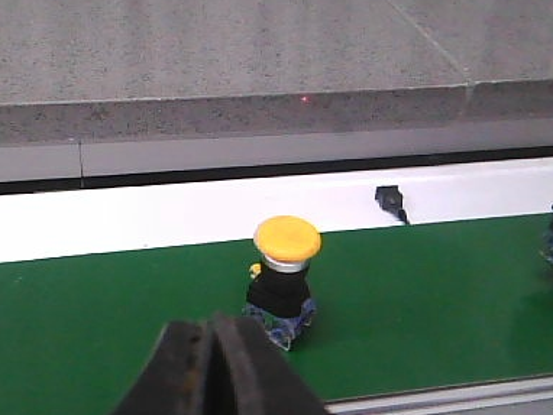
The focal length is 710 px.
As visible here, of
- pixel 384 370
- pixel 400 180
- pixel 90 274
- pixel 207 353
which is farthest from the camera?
pixel 400 180

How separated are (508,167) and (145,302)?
0.46m

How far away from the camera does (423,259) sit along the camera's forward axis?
0.51 m

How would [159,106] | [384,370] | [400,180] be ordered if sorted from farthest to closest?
[400,180]
[159,106]
[384,370]

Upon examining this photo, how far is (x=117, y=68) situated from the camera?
66.2 cm

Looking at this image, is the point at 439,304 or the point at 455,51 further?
the point at 455,51

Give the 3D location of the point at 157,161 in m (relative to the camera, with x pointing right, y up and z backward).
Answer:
(-0.114, 0.044, -0.671)

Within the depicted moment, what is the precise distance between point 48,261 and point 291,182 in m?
0.29

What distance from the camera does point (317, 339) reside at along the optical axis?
439 millimetres

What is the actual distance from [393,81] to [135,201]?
267 millimetres

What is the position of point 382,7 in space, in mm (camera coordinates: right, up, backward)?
(122, 232, -841)

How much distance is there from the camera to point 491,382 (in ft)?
1.39

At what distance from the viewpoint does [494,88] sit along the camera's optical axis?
700mm

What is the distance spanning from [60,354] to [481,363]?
9.78 inches

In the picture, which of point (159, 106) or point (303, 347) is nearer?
point (303, 347)

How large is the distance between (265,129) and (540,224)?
0.818 ft

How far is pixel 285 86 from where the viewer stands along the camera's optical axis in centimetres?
65.7

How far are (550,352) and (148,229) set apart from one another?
1.096 feet

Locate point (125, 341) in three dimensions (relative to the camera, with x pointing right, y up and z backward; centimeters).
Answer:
(-9.1, -8.2, -42.3)

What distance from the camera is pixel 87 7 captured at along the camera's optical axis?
2.574 ft

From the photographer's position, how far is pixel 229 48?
71.8 cm

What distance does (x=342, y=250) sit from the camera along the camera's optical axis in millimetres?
511

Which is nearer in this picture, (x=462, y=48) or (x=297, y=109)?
(x=297, y=109)
